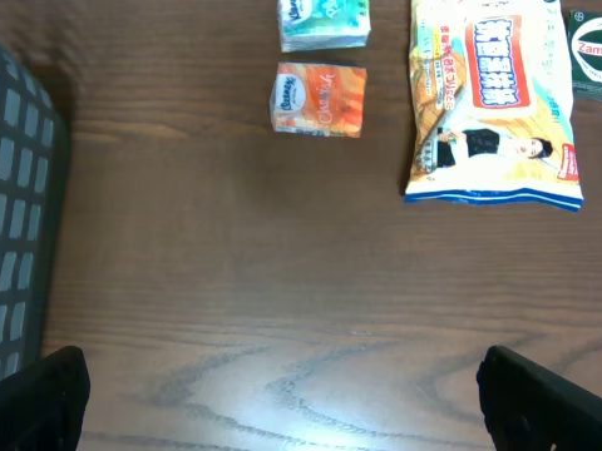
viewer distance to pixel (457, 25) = 0.334 metres
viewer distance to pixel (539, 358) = 0.330 metres
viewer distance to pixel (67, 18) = 0.361 metres
